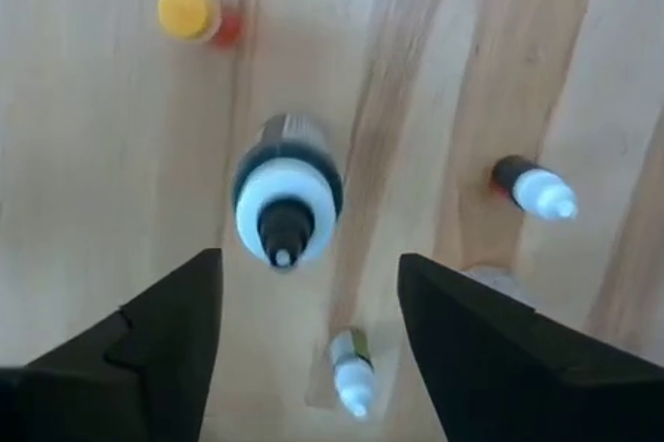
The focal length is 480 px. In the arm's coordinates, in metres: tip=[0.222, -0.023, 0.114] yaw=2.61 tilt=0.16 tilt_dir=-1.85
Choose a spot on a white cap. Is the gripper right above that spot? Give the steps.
White cap: at (288, 198)
Spot straight below the gripper: (310, 258)
Error right in the image ≈ -0.005 m
Error up in the image ≈ 0.014 m
Image right, in the arm's axes = (cos(yaw), sin(yaw)) = (cos(2.61), sin(2.61)) = (-0.862, 0.507)
Image up, in the arm's axes = (-sin(yaw), cos(yaw)) = (-0.507, -0.862)
Move = error right × image right + error up × image up = -0.005 × (-0.862, 0.507) + 0.014 × (-0.507, -0.862) = (-0.003, -0.015) m
New position = tip + move = (0.222, -0.023) + (-0.003, -0.015) = (0.219, -0.038) m
Distance to move = √((-0.003)² + (-0.015)²) = 0.015 m
Lined up (within 0.02 m)? 0.015 < 0.02, so yes
